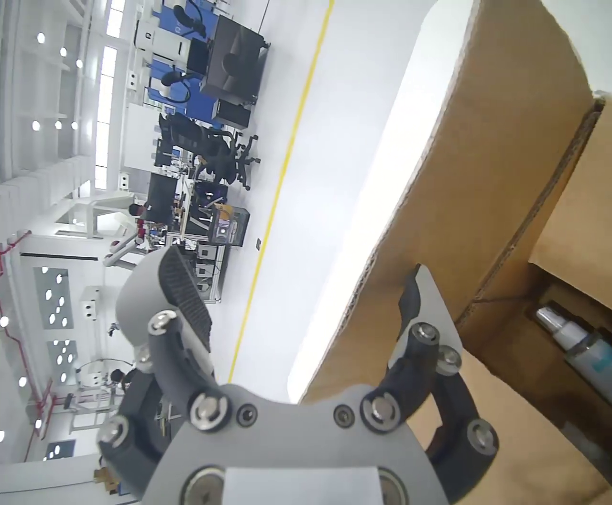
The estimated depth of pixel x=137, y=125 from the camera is 15.0 ft.
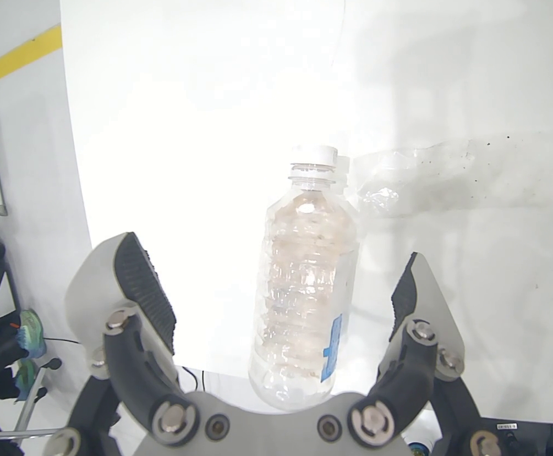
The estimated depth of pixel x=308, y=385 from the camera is 0.7 ft.
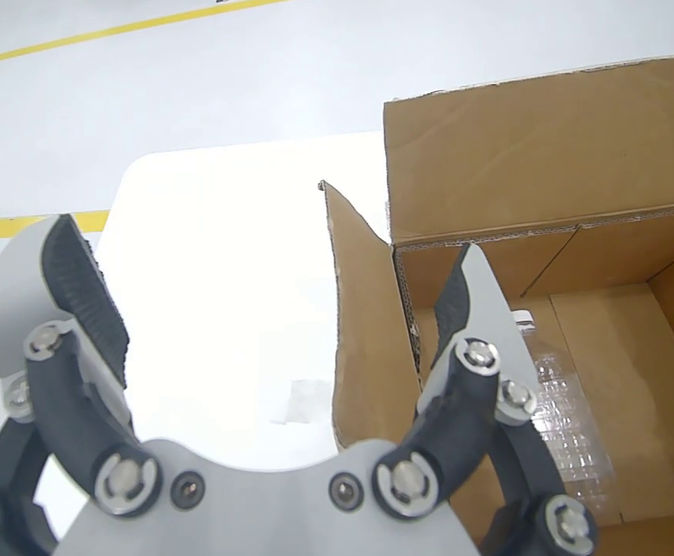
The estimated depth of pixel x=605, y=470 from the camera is 1.3 ft.
